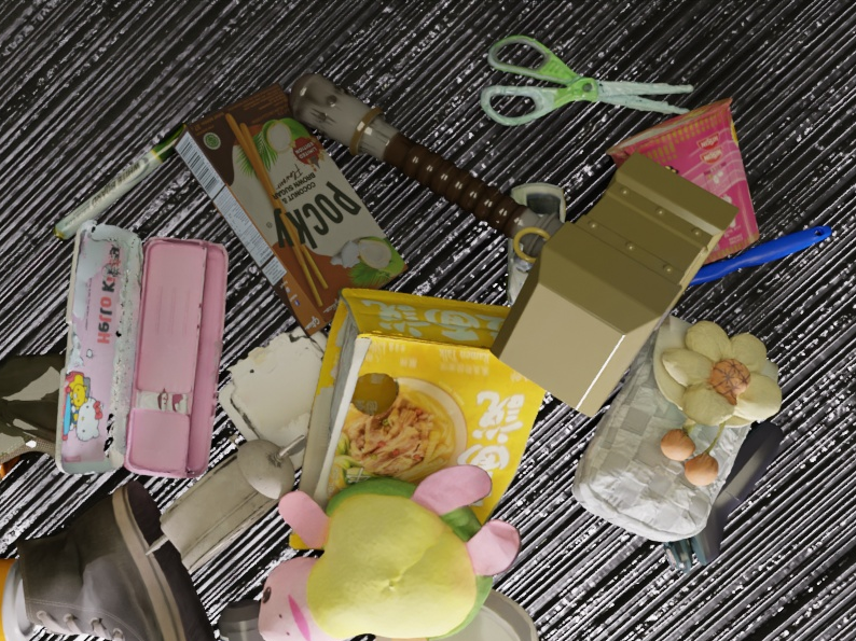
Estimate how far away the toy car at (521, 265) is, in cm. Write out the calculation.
Edge pixels: (519, 184), (513, 303)
Real size ≈ 9.8 cm
Size in the image = sqrt((519 - 513)^2 + (303 - 184)^2) = 119 px
Focal length ≈ 990 px
Depth = focal length * real size / size in the image = 990 * 9.8 / 119 = 81.5 cm
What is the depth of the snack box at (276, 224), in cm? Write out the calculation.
Edge pixels: (191, 121), (331, 319)
Real size ≈ 19.5 cm
Size in the image = sqrt((331 - 191)^2 + (319 - 121)^2) = 242 px
Depth = focal length * real size / size in the image = 990 * 19.5 / 242 = 79.8 cm
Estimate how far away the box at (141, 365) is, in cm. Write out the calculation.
Edge pixels: (163, 237), (139, 474)
Real size ≈ 19.7 cm
Size in the image = sqrt((163 - 139)^2 + (474 - 237)^2) = 238 px
Depth = focal length * real size / size in the image = 990 * 19.7 / 238 = 81.9 cm
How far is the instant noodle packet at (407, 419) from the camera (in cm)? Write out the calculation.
Edge pixels: (313, 392), (533, 422)
Real size ≈ 17.5 cm
Size in the image = sqrt((533 - 313)^2 + (422 - 392)^2) = 222 px
Depth = focal length * real size / size in the image = 990 * 17.5 / 222 = 78.0 cm
